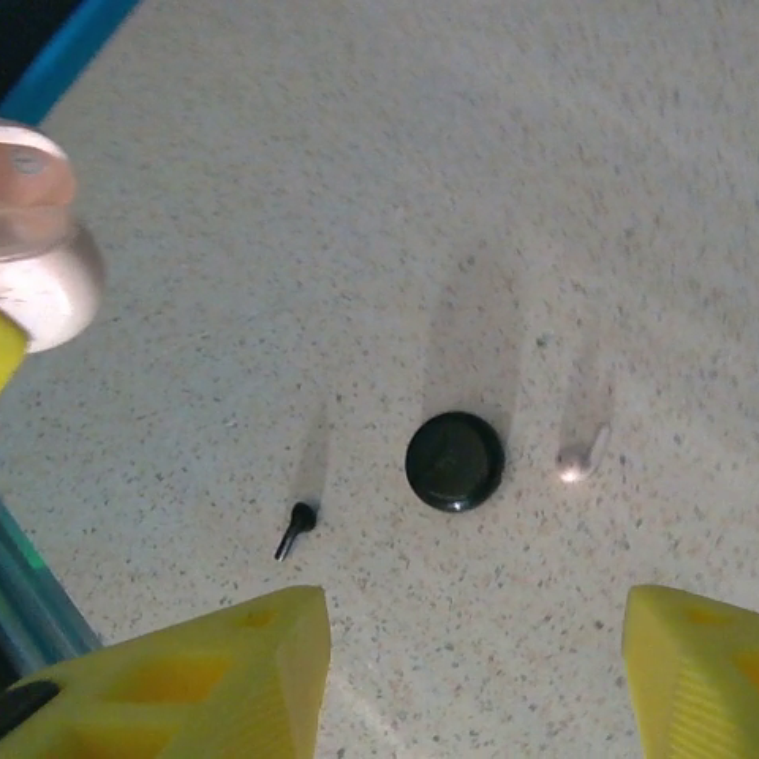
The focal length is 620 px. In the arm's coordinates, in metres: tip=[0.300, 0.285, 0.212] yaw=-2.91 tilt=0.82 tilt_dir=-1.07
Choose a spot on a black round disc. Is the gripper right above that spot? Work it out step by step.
Black round disc: pixel (454, 465)
Spot straight below the gripper: (596, 598)
Offset right in the picture ≈ -0.061 m
Offset up in the picture ≈ 0.060 m
Picture right, in the arm's axes = (cos(yaw), sin(yaw)) = (cos(-2.91), sin(-2.91)) = (-0.973, -0.230)
Picture up, in the arm's axes = (-sin(yaw), cos(yaw)) = (0.230, -0.973)
Move = offset right * picture right + offset up * picture up = -0.061 * (-0.973, -0.230) + 0.060 * (0.230, -0.973) = (0.073, -0.044) m
Target = tip + move = (0.300, 0.285) + (0.073, -0.044) = (0.373, 0.241) m
Length of the move = sqrt(0.073^2 + (-0.044)^2) = 0.085 m
Lined up (within 0.02 m)? 0.085 >= 0.02, so no
